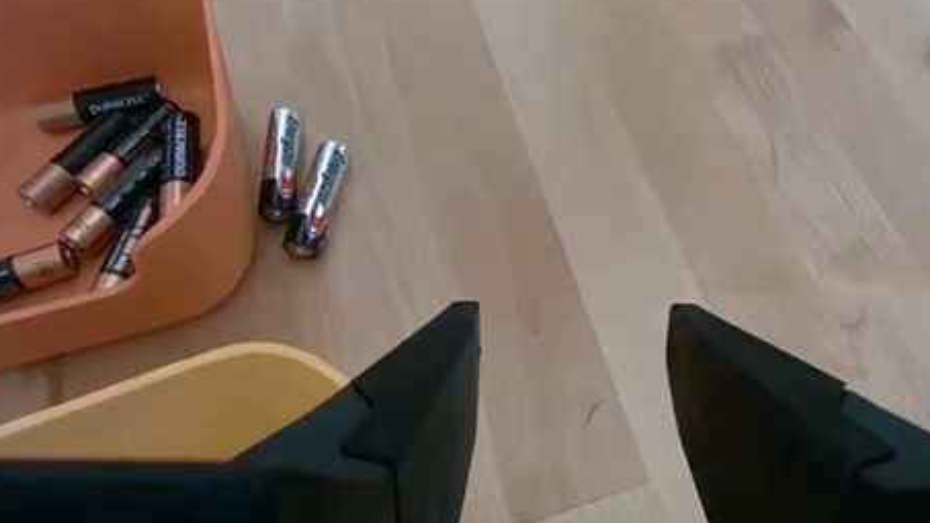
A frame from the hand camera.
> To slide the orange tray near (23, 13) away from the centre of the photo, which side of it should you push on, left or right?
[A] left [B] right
[B] right
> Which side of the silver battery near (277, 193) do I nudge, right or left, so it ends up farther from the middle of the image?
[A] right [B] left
[A] right
